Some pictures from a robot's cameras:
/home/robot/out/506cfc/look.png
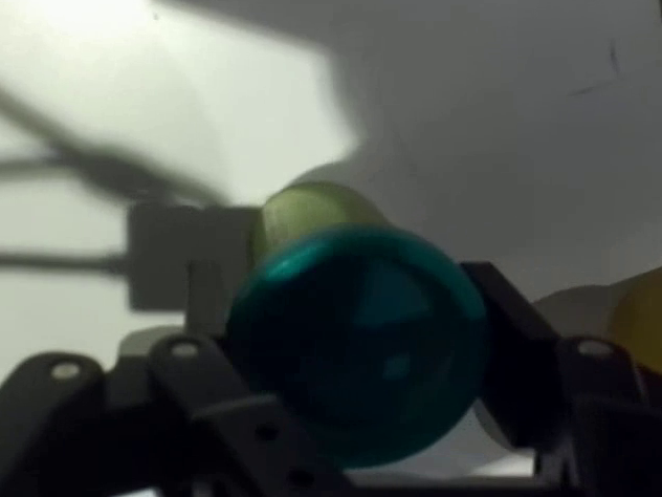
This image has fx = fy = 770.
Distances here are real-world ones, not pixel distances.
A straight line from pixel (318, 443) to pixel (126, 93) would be 9.2 cm long.
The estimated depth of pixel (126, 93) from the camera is 18.0 cm.
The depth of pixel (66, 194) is 18.7 cm.
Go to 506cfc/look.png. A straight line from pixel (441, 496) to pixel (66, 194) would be 12.7 cm long.
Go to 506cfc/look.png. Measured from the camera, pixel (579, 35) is 19.2 cm away.
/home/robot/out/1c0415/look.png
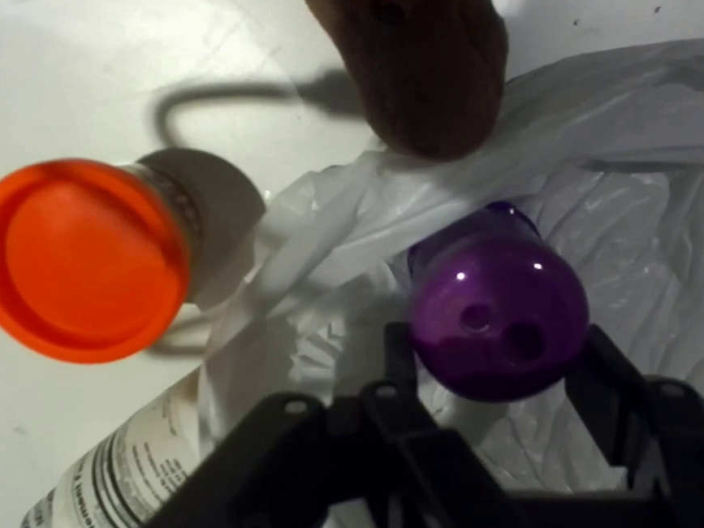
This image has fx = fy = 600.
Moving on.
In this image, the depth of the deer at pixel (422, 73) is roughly 14.0 cm.
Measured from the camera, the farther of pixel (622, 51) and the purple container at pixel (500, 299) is pixel (622, 51).
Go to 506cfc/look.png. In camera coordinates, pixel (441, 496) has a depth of 9.9 cm.
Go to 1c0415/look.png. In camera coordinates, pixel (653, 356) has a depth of 21.0 cm.
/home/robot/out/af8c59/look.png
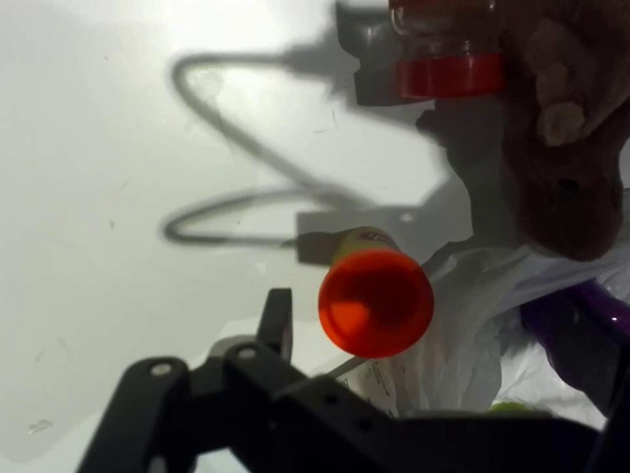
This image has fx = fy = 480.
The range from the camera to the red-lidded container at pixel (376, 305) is 20.9 cm.
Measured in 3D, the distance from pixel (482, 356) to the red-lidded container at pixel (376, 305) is 8.1 cm.
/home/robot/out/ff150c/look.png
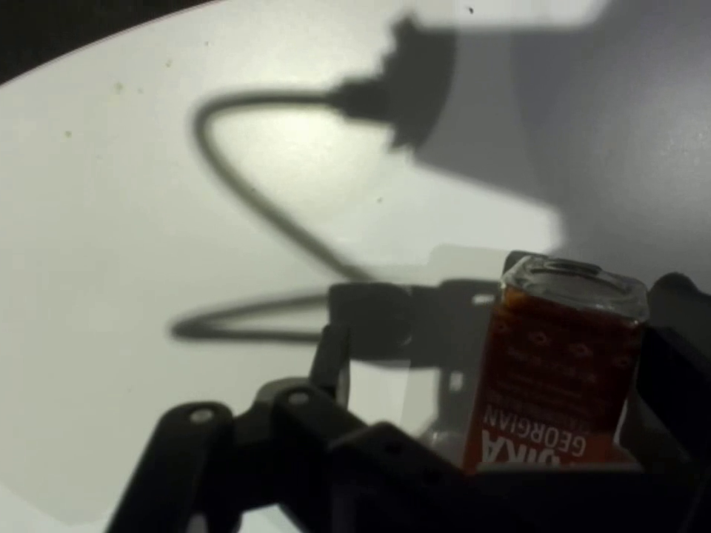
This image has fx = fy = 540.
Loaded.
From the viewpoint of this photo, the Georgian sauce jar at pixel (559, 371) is 15.4 cm away.
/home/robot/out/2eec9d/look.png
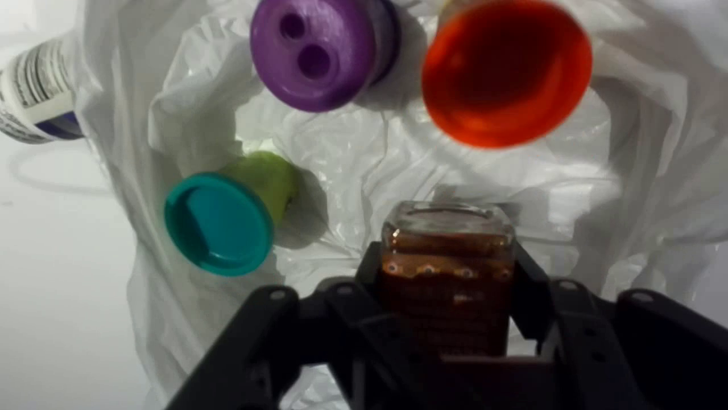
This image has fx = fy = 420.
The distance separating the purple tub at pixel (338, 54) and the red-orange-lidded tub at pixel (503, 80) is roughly 5.4 cm.
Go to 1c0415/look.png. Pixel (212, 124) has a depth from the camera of 19.3 cm.
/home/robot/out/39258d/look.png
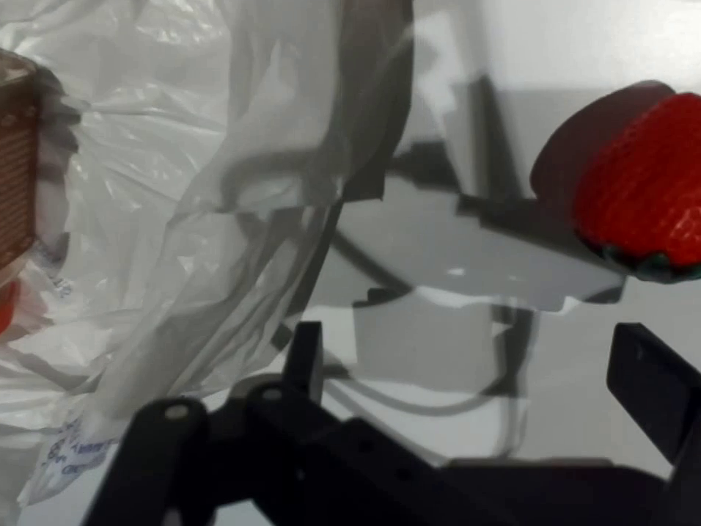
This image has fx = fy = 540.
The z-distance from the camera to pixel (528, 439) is 23.0 cm.
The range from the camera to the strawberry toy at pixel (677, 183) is 13.3 cm.
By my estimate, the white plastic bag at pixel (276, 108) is 13.7 cm from the camera.
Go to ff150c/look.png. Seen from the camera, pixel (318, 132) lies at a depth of 18.8 cm.
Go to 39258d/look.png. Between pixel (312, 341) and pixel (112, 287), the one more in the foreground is pixel (312, 341).
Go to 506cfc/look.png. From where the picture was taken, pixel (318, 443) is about 15.7 cm away.
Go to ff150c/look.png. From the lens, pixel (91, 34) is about 18.8 cm away.
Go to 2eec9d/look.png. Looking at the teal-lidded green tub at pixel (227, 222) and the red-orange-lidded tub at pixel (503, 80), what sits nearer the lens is the red-orange-lidded tub.
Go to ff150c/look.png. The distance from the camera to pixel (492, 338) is 16.3 cm.
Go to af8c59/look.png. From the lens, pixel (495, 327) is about 25.4 cm away.
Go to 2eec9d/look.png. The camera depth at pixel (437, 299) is 13.6 cm.
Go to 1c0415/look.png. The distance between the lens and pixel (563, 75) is 18.2 cm.
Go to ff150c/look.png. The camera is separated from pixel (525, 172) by 18.3 cm.
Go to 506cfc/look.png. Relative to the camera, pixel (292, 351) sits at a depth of 15.6 cm.
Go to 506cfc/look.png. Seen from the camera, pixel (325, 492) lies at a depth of 8.7 cm.
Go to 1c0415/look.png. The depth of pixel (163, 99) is 19.1 cm.
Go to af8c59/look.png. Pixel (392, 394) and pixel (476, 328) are 5.6 cm apart.
